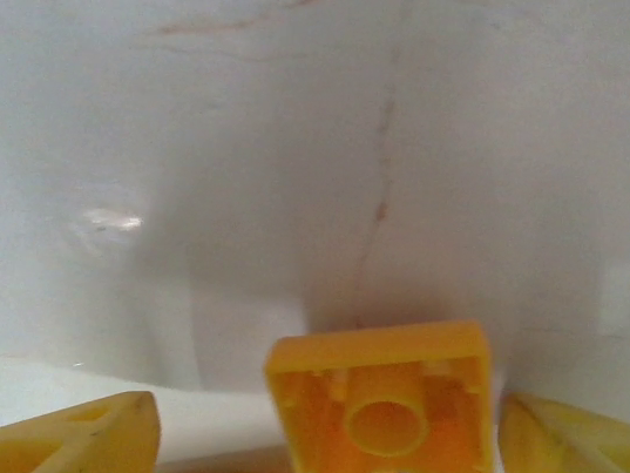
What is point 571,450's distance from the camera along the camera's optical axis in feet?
0.22

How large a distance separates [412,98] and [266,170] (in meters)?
0.03

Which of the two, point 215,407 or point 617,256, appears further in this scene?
point 215,407

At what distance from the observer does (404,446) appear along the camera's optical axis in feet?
0.24

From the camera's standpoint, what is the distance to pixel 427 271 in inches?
3.17

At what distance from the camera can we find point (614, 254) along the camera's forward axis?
0.07 m

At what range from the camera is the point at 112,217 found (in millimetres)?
84

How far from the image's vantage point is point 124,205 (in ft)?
0.27

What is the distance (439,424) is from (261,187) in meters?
0.05

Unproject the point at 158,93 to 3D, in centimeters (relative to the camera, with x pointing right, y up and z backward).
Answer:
(-2.4, 2.2, -7.3)

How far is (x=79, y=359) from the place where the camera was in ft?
0.33

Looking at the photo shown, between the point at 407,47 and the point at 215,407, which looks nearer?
the point at 407,47

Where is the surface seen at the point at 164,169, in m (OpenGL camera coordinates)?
(-0.025, 0.011, -0.078)

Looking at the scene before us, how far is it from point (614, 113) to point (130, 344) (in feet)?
0.32

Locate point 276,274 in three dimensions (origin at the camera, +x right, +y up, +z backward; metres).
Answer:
(-0.007, -0.007, -0.084)

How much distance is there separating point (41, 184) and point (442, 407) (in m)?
0.08

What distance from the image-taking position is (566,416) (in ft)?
0.26

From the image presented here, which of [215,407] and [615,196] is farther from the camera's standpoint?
[215,407]

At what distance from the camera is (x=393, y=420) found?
75mm

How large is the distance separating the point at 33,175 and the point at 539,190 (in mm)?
86
